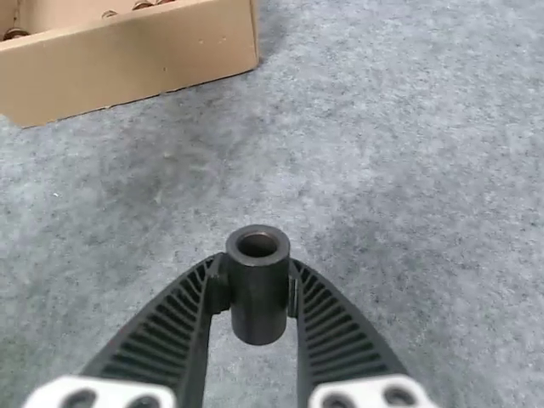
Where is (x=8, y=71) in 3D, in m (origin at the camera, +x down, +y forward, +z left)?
(-0.087, 0.251, 0.179)

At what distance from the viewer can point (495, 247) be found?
238 mm

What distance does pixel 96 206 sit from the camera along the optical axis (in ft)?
0.840

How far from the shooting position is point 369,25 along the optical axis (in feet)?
1.059

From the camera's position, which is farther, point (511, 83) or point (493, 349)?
point (511, 83)

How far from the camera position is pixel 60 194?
10.25 inches

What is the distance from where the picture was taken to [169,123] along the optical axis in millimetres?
284

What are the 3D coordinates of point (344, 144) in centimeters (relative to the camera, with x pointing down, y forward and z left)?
(-4.2, 27.2, -4.6)

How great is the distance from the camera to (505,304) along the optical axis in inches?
8.78

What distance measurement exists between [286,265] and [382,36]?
0.876ft

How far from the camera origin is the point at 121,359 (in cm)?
8.3

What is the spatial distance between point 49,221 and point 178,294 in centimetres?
19.1

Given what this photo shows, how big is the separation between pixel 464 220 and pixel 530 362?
87 mm

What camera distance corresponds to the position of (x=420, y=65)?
0.994 ft

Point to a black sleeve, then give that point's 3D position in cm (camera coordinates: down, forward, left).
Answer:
(257, 286), at (2.4, 11.5, 0.7)

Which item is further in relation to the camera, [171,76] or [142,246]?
[171,76]

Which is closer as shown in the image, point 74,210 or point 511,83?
point 74,210

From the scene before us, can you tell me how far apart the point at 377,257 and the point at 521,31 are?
9.45 inches
